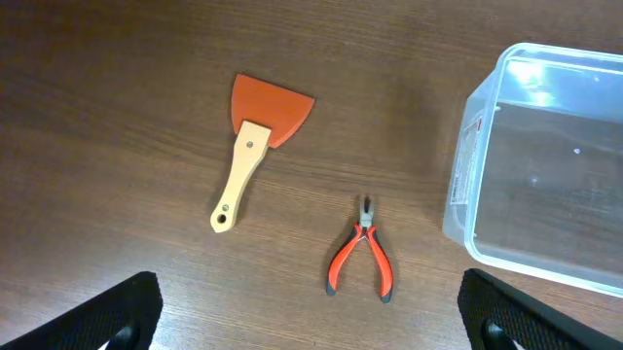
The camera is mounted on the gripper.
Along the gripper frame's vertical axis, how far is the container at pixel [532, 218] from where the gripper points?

down by 11.8 centimetres

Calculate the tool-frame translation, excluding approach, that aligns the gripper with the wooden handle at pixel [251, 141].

left by 6.8 centimetres and down by 5.1 centimetres

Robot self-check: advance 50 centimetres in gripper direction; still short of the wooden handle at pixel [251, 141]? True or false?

false

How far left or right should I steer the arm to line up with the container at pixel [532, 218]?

right by 23.9 centimetres

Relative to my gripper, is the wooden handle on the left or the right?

left

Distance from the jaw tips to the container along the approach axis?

21.4 centimetres

